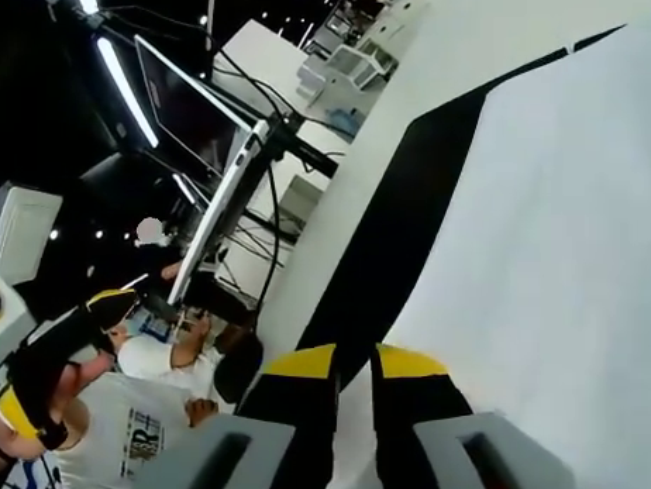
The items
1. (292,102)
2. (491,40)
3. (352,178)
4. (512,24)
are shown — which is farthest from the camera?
(292,102)

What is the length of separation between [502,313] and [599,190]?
59 millimetres

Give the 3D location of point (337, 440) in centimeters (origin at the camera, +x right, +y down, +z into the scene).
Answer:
(0.4, 10.4, 13.3)

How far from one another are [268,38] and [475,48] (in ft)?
15.670

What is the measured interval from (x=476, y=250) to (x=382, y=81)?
3202 millimetres

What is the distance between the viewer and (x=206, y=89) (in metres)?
0.324

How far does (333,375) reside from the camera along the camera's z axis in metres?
0.088

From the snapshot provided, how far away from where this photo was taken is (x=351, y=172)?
0.365m

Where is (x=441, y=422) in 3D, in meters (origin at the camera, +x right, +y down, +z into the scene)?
(0.030, 0.049, 0.066)

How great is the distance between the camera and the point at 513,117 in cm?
13.5

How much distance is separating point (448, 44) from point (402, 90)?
98 millimetres

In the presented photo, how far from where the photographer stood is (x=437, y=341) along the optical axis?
0.382ft

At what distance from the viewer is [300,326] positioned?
0.839 ft

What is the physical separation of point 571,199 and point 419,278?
3.42 inches

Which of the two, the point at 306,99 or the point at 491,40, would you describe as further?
the point at 306,99

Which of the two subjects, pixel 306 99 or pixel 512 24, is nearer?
pixel 512 24

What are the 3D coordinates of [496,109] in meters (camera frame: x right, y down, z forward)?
(0.110, -0.086, 0.154)

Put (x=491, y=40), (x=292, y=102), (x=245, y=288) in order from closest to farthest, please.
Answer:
(x=491, y=40), (x=245, y=288), (x=292, y=102)

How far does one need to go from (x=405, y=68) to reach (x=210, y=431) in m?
0.536

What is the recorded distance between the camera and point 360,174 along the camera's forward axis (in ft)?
1.102

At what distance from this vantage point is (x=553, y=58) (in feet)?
0.387

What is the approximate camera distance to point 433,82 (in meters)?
0.282

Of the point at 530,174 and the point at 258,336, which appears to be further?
the point at 258,336
